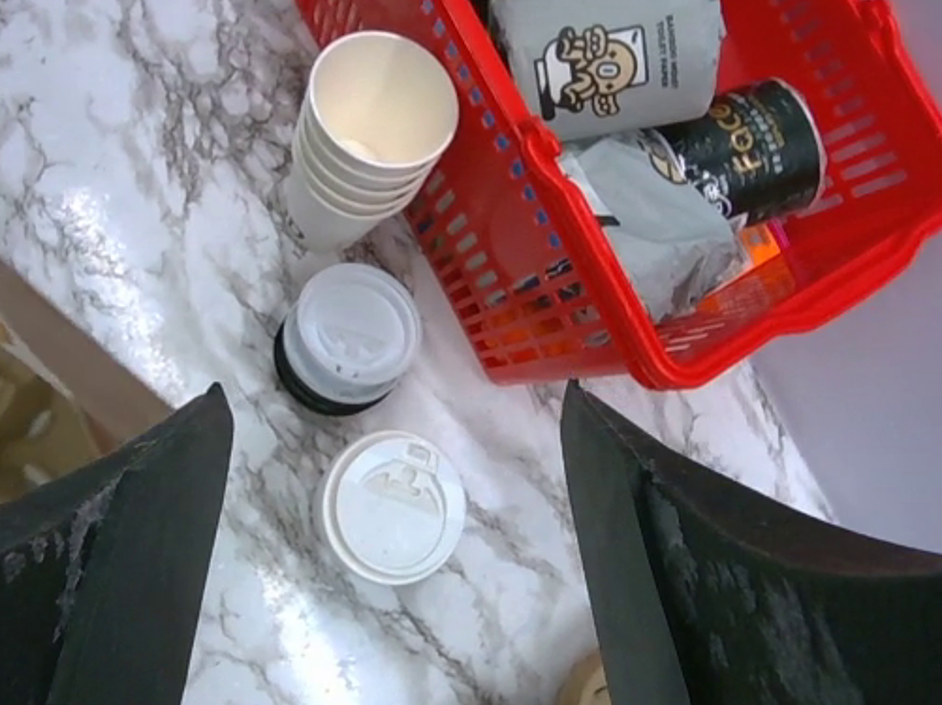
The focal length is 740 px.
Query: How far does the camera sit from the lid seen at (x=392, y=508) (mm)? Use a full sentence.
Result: The lid seen at (x=392, y=508) is at a depth of 428 mm.
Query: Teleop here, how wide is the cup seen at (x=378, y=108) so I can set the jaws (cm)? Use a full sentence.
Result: A grasp on the cup seen at (x=378, y=108) requires a jaw opening of about 8.7 cm.
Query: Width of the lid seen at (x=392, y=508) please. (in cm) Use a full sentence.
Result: The width across the lid seen at (x=392, y=508) works out to 8.5 cm.
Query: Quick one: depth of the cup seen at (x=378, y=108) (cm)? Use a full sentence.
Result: The depth of the cup seen at (x=378, y=108) is 43.5 cm.
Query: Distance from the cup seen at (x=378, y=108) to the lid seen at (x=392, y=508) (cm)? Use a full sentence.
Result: Measured point to point, the lid seen at (x=392, y=508) and the cup seen at (x=378, y=108) are 23.4 cm apart.
